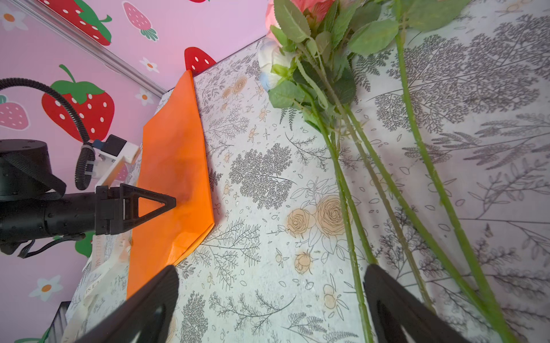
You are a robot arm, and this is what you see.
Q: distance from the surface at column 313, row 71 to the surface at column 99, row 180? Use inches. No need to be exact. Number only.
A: 13
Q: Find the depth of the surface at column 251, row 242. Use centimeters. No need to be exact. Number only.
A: 24
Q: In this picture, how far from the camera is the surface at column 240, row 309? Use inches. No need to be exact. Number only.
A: 9
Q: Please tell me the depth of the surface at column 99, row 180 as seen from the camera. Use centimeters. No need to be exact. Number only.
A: 28
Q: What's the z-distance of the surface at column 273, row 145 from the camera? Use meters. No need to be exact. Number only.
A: 0.29
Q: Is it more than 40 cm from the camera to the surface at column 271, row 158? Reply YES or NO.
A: NO
